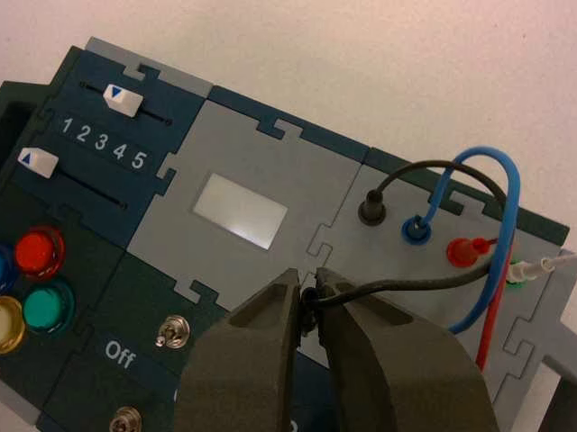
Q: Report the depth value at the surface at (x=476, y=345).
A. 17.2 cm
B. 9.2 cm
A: A
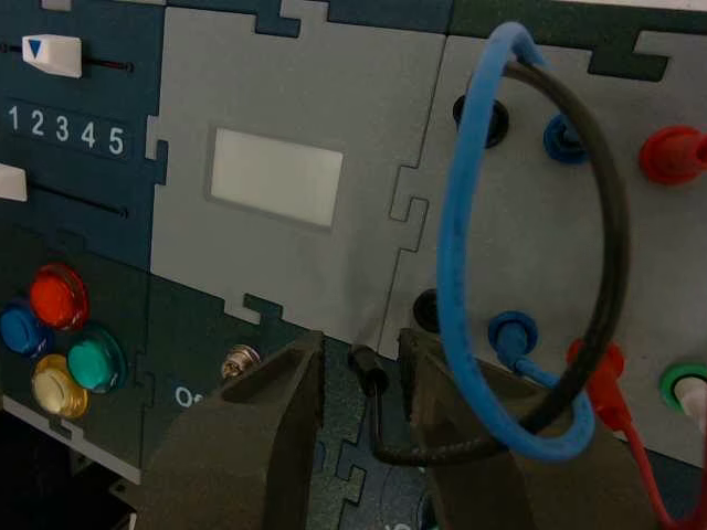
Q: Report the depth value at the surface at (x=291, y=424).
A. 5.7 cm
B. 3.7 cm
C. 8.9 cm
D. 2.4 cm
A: C
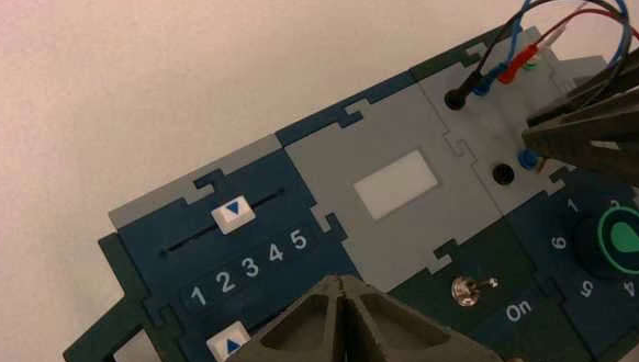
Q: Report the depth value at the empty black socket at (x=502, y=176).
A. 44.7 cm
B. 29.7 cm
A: B
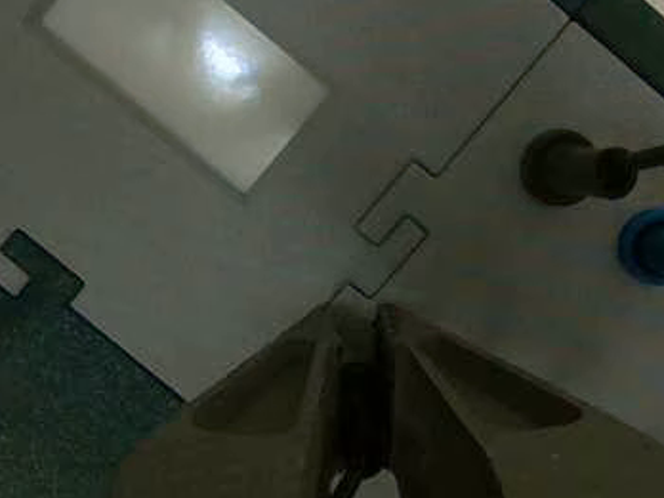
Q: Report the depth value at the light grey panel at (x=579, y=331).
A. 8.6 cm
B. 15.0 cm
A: B
